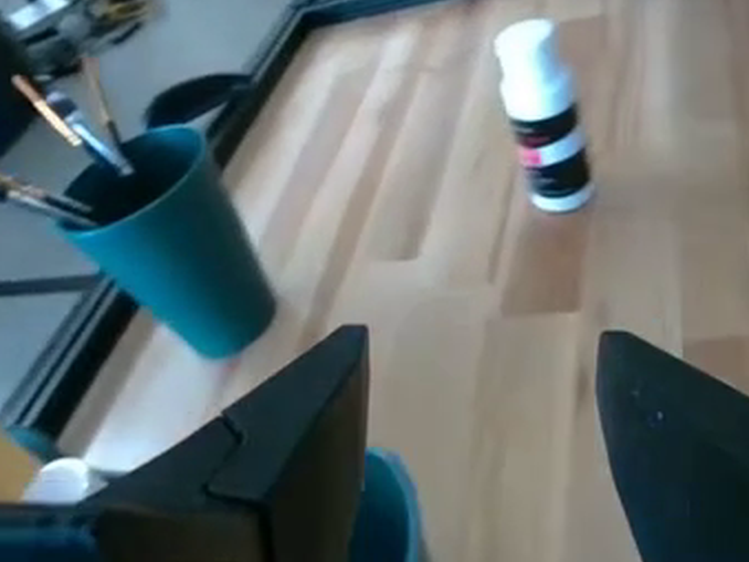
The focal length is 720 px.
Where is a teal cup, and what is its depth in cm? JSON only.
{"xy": [169, 242], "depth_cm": 32.9}
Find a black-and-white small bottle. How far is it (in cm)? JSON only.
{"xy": [537, 80], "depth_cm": 33.5}
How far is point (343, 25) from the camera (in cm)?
67.5
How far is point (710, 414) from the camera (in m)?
0.076
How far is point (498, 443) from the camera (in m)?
0.296
